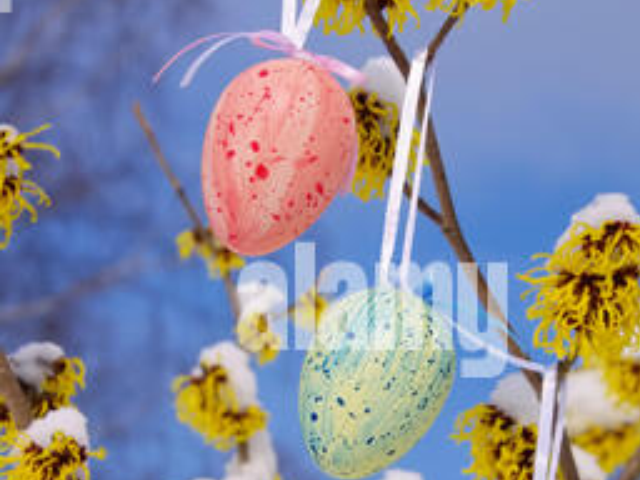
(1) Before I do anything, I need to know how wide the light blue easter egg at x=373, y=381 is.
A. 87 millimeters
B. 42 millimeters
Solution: B.
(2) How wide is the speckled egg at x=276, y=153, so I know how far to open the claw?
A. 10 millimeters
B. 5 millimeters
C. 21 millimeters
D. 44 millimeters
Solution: D.
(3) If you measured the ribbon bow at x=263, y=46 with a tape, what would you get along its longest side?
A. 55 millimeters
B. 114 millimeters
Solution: A.
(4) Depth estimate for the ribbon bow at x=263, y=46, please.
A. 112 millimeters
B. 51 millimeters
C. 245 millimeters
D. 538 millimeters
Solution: D.
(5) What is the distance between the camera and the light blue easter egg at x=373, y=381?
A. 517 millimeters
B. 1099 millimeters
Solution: A.
